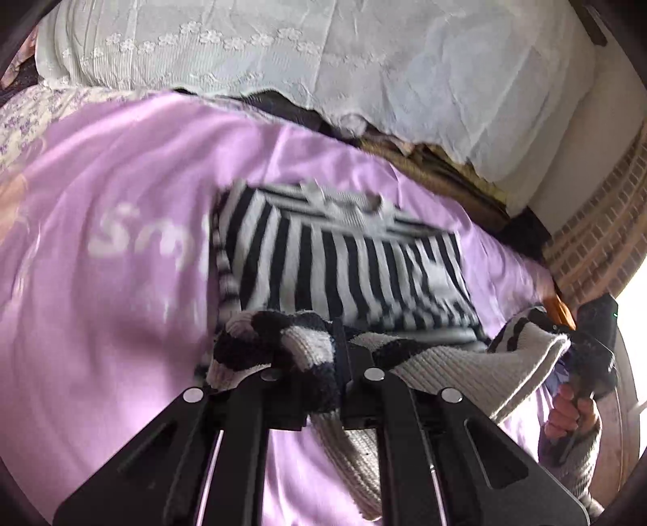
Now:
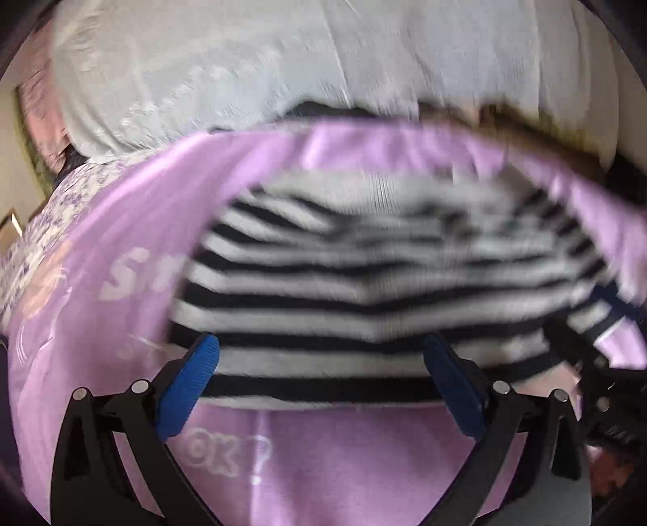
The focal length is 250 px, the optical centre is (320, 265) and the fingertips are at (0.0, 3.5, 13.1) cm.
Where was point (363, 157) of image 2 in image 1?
[317, 166]
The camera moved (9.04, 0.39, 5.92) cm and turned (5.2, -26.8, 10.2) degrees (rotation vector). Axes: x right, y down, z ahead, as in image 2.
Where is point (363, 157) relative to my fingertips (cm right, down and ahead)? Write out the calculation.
Match in image 1: (317, 166)
Lens distortion: too large to triangulate
Depth ≈ 31.0 cm
Right of the camera ≈ 5.8 cm
Down from the camera ≈ -14.6 cm
From the fingertips = (right, down, depth) - fingertips = (5.8, -14.6, 31.0) - (0.0, 3.5, 13.1) = (5.8, -18.1, 17.9) cm
Between the fingers? no
